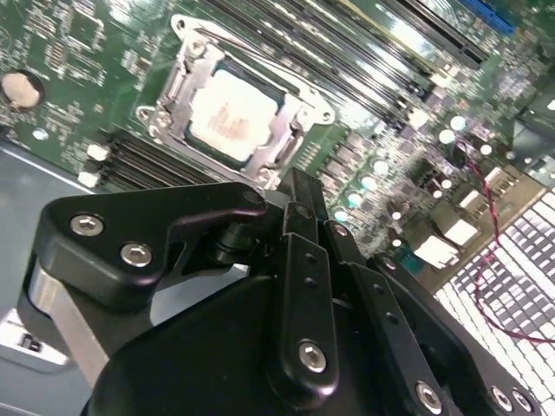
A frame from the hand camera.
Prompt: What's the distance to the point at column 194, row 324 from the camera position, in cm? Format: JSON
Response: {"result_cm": 6.9}

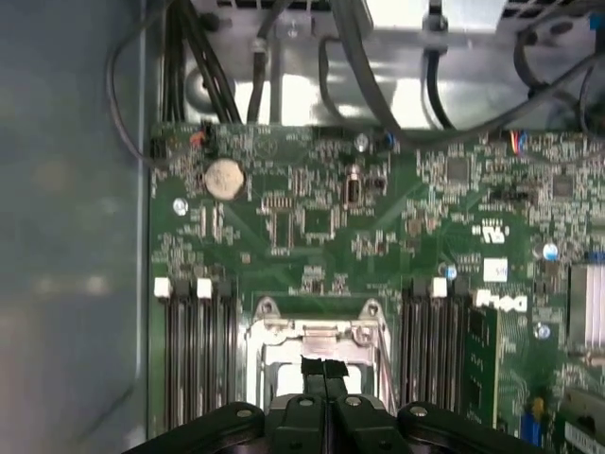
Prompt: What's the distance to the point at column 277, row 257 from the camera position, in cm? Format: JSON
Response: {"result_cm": 20.1}

